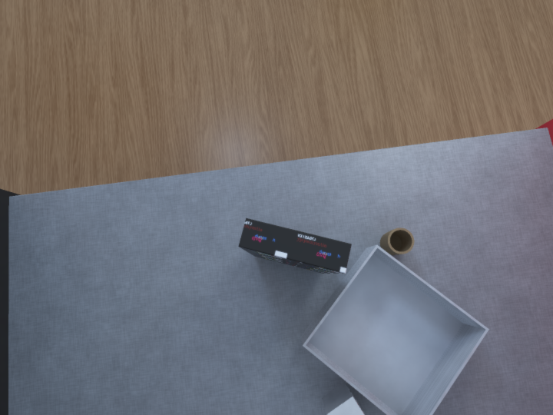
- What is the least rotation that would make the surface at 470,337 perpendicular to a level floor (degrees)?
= 0
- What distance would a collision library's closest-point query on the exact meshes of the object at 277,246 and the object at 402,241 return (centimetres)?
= 10.2
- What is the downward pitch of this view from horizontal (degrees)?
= 80
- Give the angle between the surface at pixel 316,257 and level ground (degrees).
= 0
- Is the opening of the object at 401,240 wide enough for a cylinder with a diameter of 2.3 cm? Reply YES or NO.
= YES
